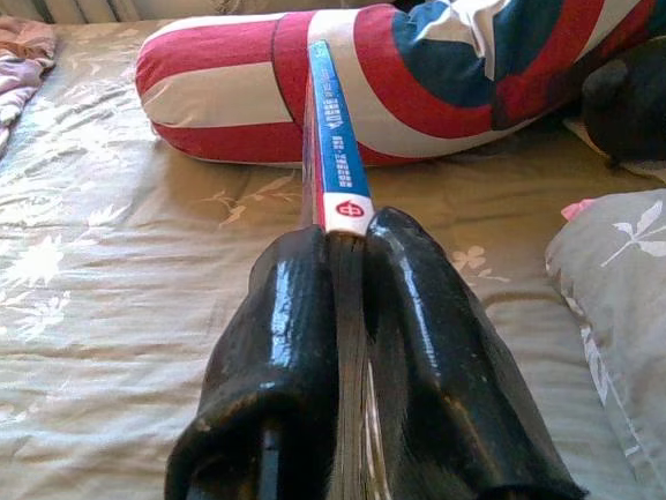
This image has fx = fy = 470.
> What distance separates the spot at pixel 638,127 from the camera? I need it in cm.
54.8 centimetres.
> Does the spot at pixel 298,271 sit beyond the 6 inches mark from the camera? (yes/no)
No.
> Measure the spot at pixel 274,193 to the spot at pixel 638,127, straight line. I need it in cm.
47.3 centimetres.
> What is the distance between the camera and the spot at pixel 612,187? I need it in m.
0.605 metres.
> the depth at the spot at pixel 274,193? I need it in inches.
26.6 inches.
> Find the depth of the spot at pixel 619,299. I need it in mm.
412 millimetres.
